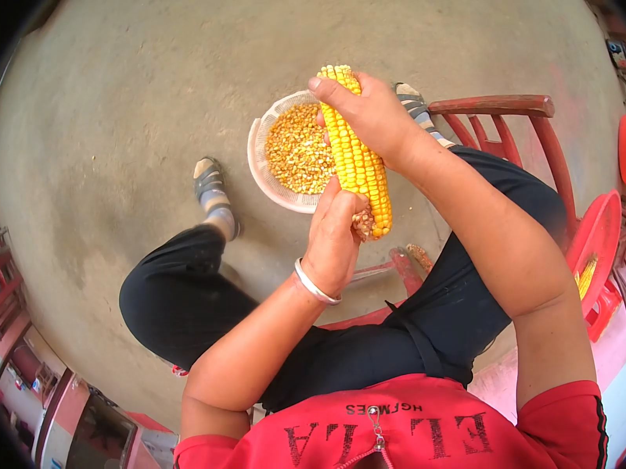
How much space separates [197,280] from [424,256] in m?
0.673

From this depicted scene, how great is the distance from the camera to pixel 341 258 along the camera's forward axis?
0.687ft

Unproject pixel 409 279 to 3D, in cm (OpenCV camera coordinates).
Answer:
(24.3, 11.4, 56.4)

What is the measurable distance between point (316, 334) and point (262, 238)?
36.0 cm

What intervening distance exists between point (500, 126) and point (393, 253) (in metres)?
0.473

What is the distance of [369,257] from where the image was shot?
0.729 m

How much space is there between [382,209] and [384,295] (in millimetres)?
646

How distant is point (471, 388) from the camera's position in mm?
995

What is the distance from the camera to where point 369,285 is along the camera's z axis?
0.775 metres

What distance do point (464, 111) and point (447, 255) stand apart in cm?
32.7

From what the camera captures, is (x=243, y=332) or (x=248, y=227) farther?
(x=248, y=227)

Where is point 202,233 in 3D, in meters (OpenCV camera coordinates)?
(-0.220, -0.003, 0.444)

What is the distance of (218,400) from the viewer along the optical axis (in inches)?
8.14

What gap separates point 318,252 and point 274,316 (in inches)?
3.06

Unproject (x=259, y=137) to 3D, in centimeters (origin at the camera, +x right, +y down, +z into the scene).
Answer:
(-12.7, -22.6, 51.9)

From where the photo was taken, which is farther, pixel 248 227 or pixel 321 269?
pixel 248 227

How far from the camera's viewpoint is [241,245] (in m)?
0.698

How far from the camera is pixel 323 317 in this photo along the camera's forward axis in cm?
82.6

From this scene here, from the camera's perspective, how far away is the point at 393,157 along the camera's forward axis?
0.623 ft

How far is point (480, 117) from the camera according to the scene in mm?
391
